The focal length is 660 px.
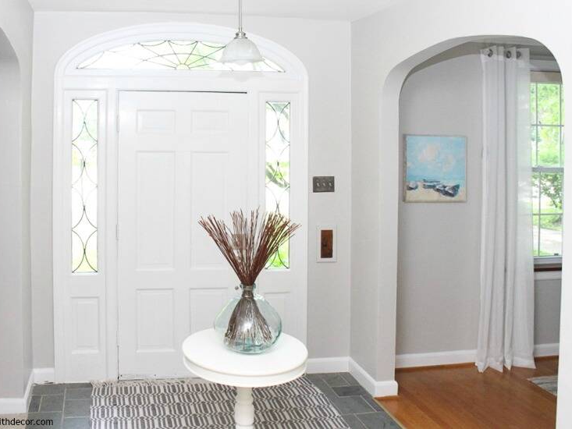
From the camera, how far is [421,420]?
12.8 ft

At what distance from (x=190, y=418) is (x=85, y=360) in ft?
3.39

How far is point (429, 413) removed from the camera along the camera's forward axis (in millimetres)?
4014

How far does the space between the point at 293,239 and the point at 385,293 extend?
804mm

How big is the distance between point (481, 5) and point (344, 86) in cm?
171

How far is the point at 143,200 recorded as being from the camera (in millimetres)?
4530

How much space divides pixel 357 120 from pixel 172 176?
1.33 m

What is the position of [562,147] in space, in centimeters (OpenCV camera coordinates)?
(214, -52, 512)

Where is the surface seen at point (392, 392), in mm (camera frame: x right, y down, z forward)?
(700, 1167, 4326)

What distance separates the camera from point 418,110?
4.78m

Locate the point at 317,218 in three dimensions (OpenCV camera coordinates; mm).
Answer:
(222, 31, 4707)

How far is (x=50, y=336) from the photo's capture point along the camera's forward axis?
4473 millimetres

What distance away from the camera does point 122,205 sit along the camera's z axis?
4.50m

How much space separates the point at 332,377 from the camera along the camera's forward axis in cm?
468

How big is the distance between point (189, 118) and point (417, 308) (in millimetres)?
2156

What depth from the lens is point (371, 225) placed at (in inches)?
172

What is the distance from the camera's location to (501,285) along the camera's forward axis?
15.8ft

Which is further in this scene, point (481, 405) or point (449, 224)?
point (449, 224)

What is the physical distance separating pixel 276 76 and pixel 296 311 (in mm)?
1672

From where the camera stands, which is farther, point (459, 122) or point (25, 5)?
point (459, 122)
